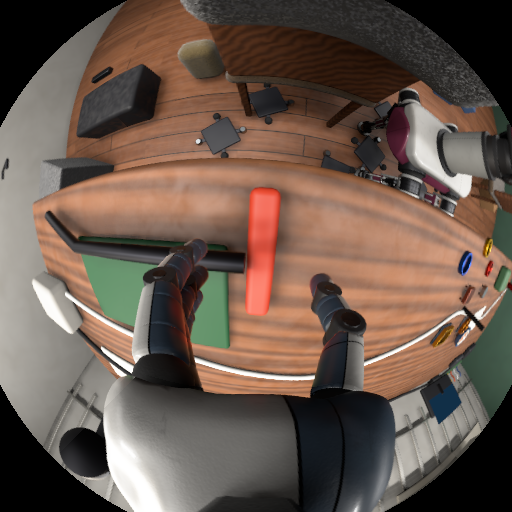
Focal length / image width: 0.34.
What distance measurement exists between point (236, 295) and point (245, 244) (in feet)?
0.286

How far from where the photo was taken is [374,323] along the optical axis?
0.947ft

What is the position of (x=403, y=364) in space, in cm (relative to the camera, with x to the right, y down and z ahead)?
(56.8, 41.8, 39.4)

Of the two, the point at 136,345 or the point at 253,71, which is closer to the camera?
the point at 136,345

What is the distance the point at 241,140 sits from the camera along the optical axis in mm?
810

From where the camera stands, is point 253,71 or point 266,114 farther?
point 266,114

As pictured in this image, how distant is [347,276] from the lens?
0.244 m

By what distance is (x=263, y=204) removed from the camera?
0.179m

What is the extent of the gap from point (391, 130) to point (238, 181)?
0.682 metres

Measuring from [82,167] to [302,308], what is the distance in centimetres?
132.7

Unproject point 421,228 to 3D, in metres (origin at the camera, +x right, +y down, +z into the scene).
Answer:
(0.291, -0.048, 0.201)

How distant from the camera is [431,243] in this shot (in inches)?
8.24

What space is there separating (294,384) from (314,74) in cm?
90.5

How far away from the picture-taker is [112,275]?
0.252 m

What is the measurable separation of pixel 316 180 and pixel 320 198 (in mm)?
24

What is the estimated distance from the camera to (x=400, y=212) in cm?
19.6

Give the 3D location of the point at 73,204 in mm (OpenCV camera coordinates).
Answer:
(-392, -111, 208)

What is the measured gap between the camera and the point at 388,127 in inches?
15.44

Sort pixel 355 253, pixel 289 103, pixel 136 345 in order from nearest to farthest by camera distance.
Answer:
pixel 136 345, pixel 355 253, pixel 289 103

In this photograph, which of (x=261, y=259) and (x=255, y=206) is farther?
(x=261, y=259)

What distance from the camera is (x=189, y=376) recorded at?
3.7cm

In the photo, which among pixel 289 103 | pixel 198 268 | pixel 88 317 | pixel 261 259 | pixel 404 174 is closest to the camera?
pixel 198 268

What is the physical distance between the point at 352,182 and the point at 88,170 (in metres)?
1.340
